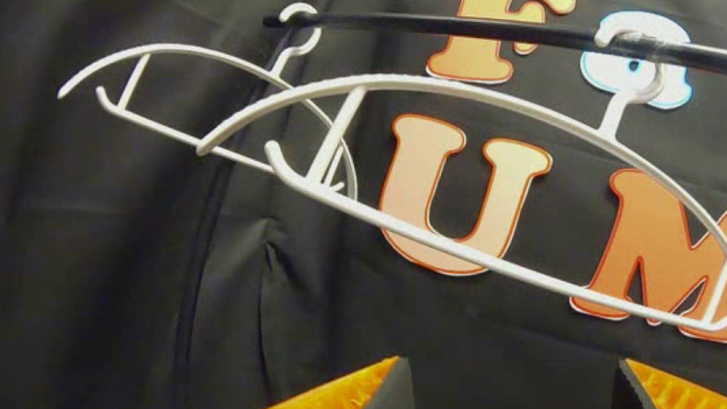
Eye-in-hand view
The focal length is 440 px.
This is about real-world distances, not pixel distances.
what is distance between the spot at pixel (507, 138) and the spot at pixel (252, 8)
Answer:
0.609 metres
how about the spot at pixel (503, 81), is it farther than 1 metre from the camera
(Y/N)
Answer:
N
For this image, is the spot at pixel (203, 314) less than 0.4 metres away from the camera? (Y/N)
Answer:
N
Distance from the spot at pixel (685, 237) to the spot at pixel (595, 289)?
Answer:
0.191 metres
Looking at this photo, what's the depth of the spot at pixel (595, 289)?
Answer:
0.668 metres
